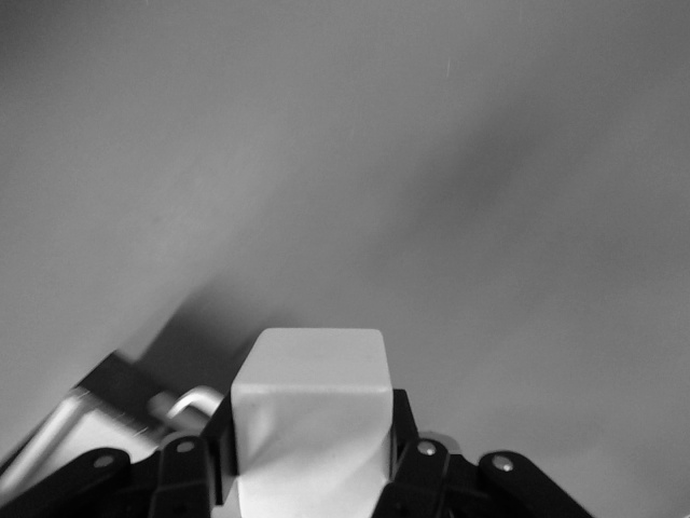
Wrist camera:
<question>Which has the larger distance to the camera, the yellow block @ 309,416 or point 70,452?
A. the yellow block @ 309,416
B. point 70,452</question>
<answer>B</answer>
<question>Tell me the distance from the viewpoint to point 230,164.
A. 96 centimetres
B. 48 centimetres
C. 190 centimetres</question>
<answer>B</answer>
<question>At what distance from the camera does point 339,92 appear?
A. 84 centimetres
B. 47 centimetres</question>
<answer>B</answer>
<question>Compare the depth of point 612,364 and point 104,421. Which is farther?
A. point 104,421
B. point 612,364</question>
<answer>B</answer>
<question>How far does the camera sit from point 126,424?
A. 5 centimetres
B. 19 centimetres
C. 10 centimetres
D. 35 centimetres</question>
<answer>D</answer>
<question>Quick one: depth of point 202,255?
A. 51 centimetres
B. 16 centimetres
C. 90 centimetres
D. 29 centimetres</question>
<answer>A</answer>
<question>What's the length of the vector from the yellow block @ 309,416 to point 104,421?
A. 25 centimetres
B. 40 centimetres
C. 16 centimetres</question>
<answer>B</answer>
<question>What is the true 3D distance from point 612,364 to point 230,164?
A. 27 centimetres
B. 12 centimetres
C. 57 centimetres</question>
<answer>C</answer>
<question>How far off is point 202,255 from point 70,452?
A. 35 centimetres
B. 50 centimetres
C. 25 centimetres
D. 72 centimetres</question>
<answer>C</answer>
